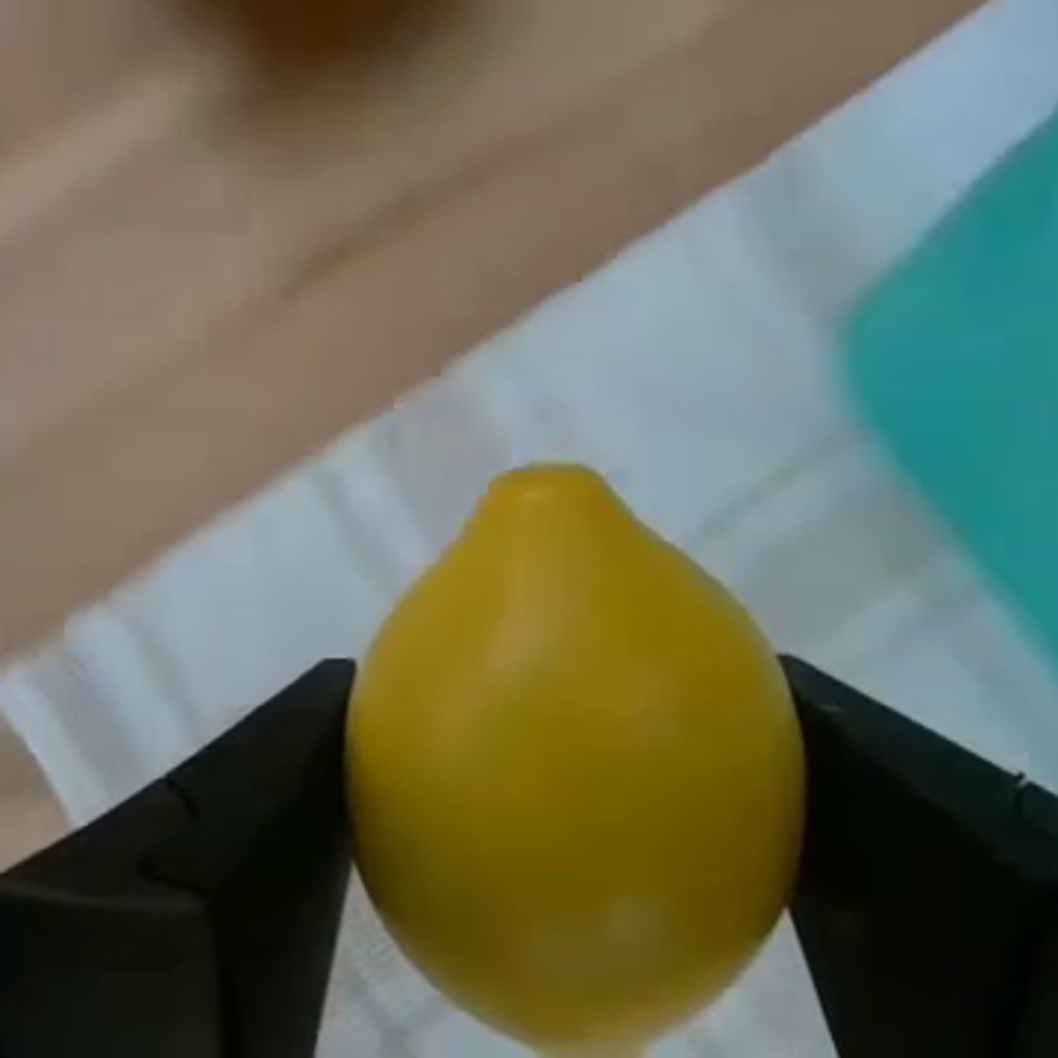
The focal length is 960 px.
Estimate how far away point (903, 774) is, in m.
0.07
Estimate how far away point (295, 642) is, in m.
0.16
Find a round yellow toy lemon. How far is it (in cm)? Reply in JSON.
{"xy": [580, 762], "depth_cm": 7.2}
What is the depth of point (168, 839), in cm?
6.6
